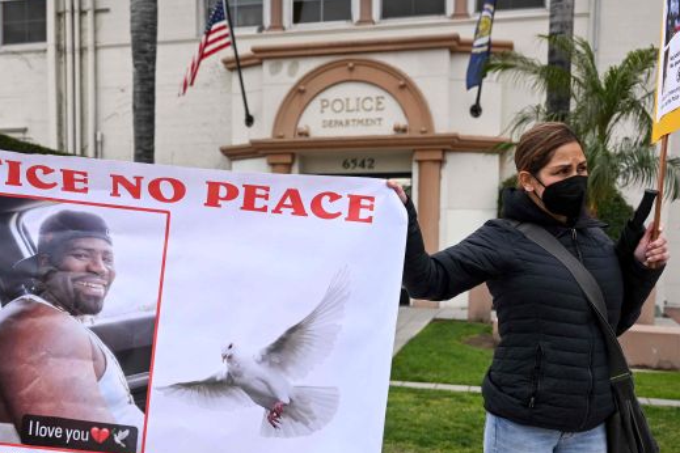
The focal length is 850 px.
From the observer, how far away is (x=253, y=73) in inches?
610

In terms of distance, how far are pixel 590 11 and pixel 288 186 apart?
45.1 feet

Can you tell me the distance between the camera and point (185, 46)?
16.3m

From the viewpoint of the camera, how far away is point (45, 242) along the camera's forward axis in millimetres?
2516

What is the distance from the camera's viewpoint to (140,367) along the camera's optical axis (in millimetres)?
2443

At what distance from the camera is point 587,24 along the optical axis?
15176 millimetres

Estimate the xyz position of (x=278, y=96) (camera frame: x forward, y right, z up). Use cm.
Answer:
(1516, -110, 227)

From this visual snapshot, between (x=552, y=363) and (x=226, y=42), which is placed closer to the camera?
(x=552, y=363)

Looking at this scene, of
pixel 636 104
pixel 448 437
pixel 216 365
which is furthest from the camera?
pixel 636 104

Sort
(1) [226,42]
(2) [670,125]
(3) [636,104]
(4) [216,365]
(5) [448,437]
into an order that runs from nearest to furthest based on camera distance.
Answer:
(4) [216,365]
(2) [670,125]
(5) [448,437]
(3) [636,104]
(1) [226,42]

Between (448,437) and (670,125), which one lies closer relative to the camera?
(670,125)

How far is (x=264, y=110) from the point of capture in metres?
15.2

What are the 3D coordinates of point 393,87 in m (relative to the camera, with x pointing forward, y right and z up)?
(14.76, 0.88, 2.33)

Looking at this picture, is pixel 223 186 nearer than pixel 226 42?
Yes

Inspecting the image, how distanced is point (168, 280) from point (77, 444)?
55cm

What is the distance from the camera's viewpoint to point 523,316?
2.79 meters

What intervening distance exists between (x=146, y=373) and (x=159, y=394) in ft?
0.24

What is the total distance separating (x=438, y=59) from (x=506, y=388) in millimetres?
12320

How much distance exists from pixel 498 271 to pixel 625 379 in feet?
1.83

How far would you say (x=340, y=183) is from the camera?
260 cm

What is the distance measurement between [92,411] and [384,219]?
1039 millimetres

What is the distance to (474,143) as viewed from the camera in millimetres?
14640

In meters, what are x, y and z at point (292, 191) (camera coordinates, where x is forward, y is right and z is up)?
(2.58, -0.14, 0.10)
